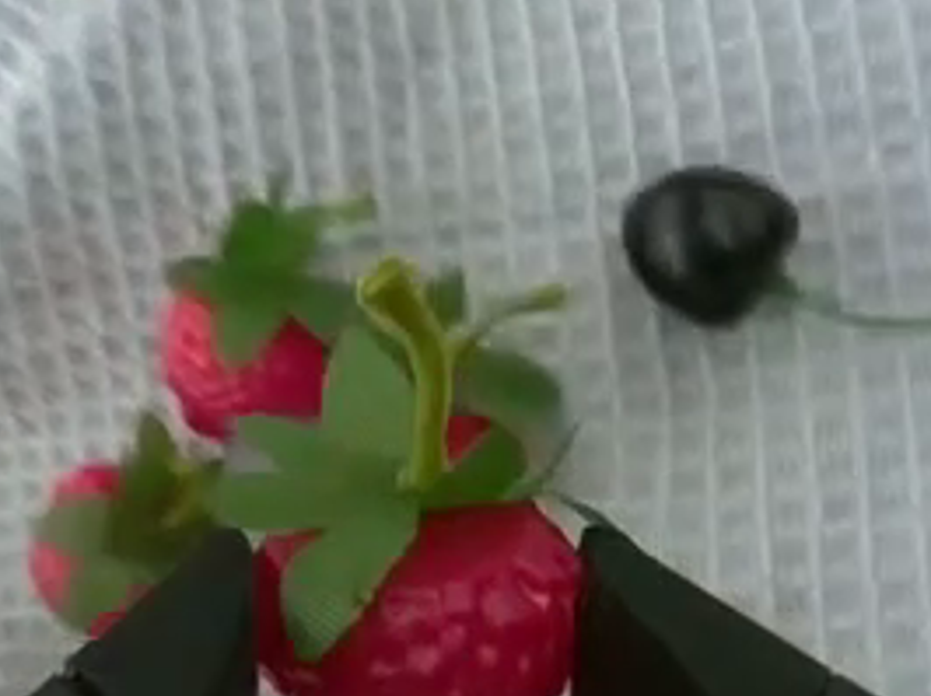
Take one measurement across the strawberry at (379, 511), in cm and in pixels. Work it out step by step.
Physical span ≈ 3.5 cm
Edge pixels: (269, 418), (565, 669)
Apparent span = √((565 - 269)² + (669 - 418)²) = 388 px
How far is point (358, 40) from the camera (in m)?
0.201
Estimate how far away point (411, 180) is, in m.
0.199
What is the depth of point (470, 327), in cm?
19.2
